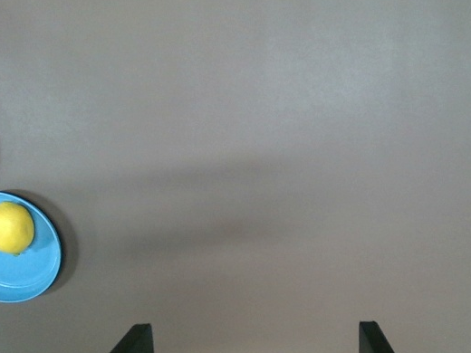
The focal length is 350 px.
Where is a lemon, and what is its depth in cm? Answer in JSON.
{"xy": [8, 226], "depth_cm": 55.1}
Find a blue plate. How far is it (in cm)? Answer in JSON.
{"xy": [35, 266], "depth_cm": 61.7}
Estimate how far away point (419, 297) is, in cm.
63.1
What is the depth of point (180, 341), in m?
0.656
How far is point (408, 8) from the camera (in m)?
0.521
